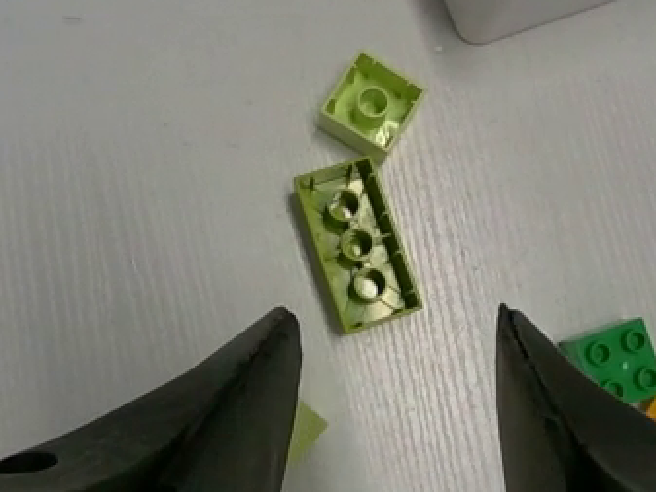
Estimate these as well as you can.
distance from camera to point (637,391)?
12 inches.
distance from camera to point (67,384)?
12 inches.
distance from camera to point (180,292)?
12 inches.
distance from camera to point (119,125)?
13 inches.
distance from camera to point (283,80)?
13 inches.
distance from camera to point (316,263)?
12 inches.
